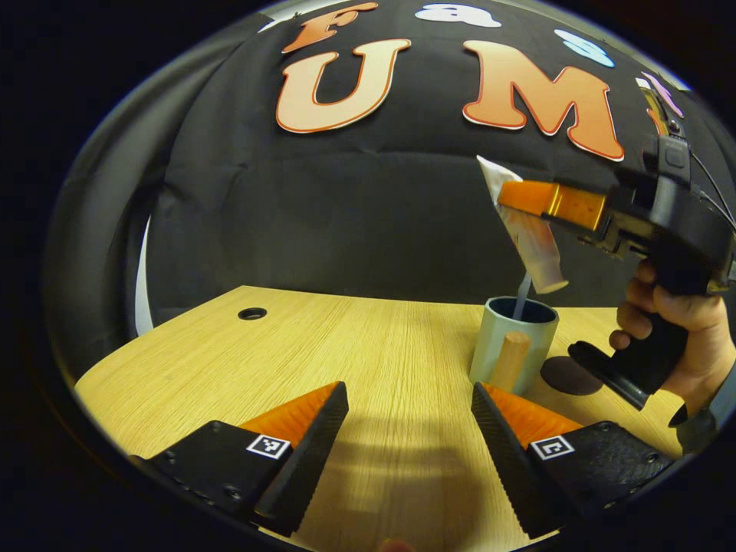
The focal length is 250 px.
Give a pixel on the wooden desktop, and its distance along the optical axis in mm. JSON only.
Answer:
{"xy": [344, 345], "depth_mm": 346}

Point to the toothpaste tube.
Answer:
(532,238)

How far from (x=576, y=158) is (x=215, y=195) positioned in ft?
2.88

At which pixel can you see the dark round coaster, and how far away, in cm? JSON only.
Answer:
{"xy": [569, 376], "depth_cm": 20.6}

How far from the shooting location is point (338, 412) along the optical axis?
0.12 m

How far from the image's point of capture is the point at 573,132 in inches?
10.56

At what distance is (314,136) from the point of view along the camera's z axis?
1.448 ft

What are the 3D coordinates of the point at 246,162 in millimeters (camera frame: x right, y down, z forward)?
(-321, -323, 505)

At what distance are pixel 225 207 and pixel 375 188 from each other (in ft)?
1.37

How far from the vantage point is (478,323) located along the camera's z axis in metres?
0.40

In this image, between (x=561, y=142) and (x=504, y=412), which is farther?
(x=561, y=142)

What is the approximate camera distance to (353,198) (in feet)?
1.56

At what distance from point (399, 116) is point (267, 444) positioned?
53.7cm

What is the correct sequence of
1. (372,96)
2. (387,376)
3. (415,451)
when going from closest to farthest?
(415,451)
(387,376)
(372,96)

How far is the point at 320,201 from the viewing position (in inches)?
19.52

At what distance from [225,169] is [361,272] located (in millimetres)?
496

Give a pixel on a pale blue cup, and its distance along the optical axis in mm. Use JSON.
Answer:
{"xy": [515, 345], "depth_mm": 165}

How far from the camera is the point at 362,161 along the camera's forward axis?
43.9cm

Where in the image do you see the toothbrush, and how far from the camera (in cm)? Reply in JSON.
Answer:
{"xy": [522, 295], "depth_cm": 22.8}

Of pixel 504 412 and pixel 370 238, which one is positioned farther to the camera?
pixel 370 238

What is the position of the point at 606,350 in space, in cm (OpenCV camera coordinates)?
(38.0, 14.1, 23.4)

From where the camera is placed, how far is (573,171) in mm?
318
